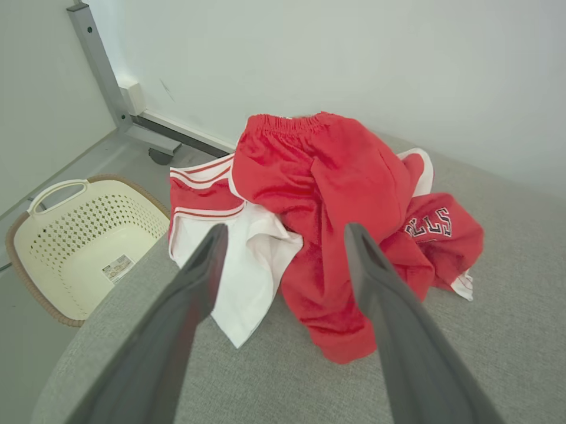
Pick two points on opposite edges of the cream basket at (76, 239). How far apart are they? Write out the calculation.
Actual span ≈ 26.7 cm
Edge pixels: (30, 292), (128, 183)
Apparent span = √((128 - 30)² + (292 - 183)²) = 147 px
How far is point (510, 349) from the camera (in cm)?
22.7
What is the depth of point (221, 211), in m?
0.26
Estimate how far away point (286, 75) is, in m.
0.57
